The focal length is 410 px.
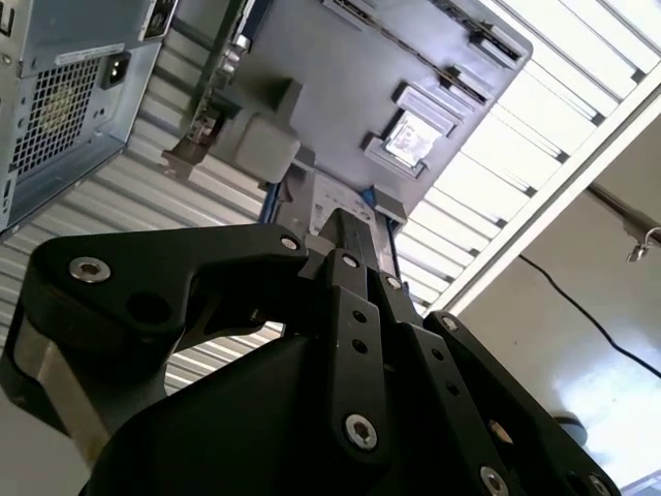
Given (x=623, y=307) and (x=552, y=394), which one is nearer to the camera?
(x=623, y=307)

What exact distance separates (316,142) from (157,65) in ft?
0.461

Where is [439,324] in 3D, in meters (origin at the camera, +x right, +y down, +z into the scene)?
(0.031, 0.022, 0.113)

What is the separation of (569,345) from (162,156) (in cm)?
180.0

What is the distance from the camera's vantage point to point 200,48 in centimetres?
31.8

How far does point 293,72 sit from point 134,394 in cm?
30.0

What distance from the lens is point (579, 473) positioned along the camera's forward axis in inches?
3.08

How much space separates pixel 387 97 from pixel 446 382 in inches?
11.37

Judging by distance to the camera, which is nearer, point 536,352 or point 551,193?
point 551,193

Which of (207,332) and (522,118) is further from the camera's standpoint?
(522,118)

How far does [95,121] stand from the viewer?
30.3cm

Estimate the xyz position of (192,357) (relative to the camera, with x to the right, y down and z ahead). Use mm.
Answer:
(-170, 137, 507)

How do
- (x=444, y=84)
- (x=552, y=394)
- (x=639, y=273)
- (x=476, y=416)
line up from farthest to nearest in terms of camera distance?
(x=552, y=394) > (x=639, y=273) > (x=444, y=84) > (x=476, y=416)

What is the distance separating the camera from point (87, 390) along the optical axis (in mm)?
63

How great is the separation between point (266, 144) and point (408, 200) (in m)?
0.198

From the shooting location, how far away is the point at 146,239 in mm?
84

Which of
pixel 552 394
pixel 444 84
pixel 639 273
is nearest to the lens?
pixel 444 84

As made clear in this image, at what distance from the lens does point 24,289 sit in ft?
0.224

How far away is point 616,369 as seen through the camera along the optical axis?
1.704 metres

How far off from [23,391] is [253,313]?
0.049 m

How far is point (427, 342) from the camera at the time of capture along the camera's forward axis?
0.312 ft

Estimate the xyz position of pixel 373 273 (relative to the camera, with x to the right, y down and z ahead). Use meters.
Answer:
(0.014, 0.008, 0.127)

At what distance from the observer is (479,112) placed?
0.335m
